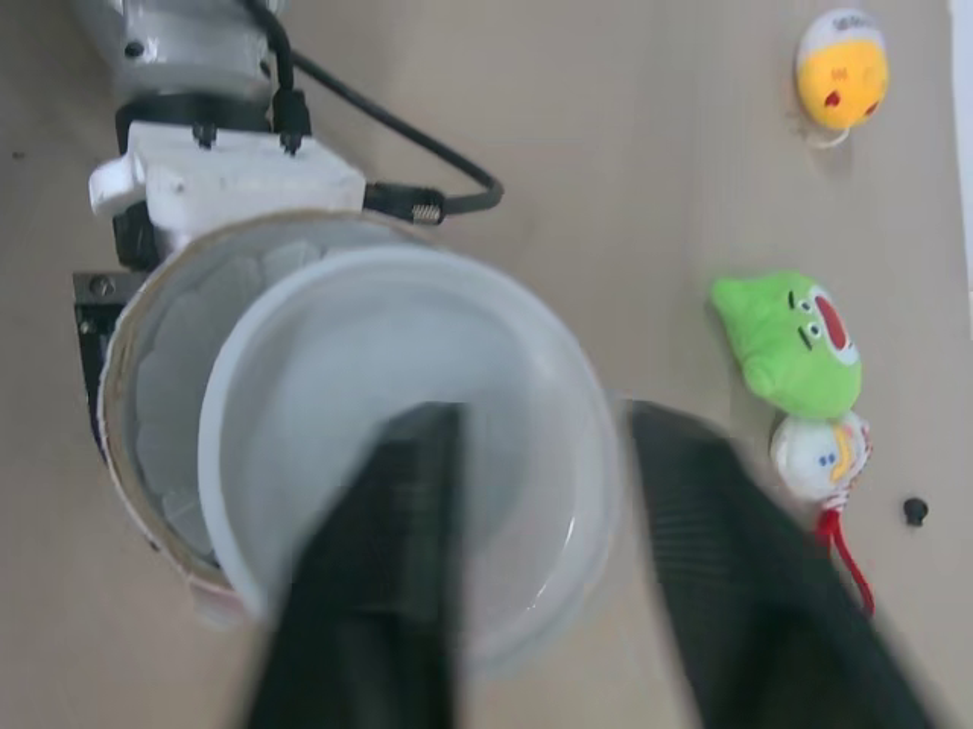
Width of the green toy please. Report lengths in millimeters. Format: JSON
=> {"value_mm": 65}
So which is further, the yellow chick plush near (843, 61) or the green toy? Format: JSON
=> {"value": "yellow chick plush"}
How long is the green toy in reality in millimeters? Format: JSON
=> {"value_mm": 92}
